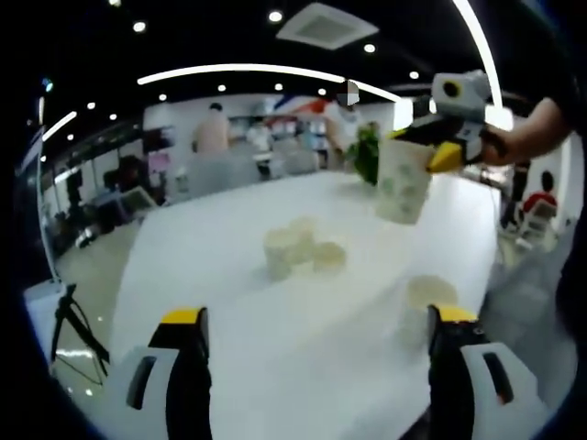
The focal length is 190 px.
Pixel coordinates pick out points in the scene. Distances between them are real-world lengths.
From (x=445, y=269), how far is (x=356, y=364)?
308 mm

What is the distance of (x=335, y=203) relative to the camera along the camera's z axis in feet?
2.60

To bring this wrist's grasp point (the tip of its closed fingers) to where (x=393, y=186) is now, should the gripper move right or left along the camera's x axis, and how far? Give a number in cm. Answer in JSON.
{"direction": "right", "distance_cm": 8.2}

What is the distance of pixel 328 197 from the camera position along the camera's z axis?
2.803 feet

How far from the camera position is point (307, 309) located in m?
0.31

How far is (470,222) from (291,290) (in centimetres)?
71.9

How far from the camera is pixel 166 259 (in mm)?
425

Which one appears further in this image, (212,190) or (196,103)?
(196,103)

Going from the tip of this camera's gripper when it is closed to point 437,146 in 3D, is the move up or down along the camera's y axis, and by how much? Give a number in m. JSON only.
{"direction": "up", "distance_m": 0.164}

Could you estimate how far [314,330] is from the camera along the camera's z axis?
0.27 meters

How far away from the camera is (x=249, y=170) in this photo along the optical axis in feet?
3.74

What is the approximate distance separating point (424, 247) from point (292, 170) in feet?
8.12

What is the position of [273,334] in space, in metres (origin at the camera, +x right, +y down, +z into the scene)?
(-0.060, 0.165, 0.260)

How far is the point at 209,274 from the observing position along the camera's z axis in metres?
0.38

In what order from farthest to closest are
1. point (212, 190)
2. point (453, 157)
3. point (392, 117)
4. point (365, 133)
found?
point (392, 117)
point (212, 190)
point (365, 133)
point (453, 157)

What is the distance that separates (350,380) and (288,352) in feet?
0.31

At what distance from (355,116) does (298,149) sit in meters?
1.45

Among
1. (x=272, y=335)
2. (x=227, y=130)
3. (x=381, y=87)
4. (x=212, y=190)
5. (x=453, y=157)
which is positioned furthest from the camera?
(x=381, y=87)

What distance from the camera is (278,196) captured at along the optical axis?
897 mm

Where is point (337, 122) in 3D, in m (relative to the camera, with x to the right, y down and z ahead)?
(0.195, -0.850, 1.446)

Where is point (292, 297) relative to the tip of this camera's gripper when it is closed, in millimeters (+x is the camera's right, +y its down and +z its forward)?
(-36, 79, 209)

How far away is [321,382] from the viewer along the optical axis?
187mm

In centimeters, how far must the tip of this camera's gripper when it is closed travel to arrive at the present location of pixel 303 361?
16.3

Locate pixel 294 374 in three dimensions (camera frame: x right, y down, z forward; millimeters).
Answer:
(-24, 193, 198)

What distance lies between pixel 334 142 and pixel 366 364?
1560 mm

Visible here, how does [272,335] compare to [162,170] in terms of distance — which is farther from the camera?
[162,170]
